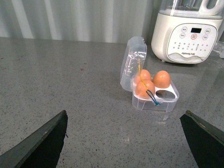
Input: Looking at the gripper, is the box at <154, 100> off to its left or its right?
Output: It's right for the box at <154, 100>.
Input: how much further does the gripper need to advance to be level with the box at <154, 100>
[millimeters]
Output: 155 mm forward.
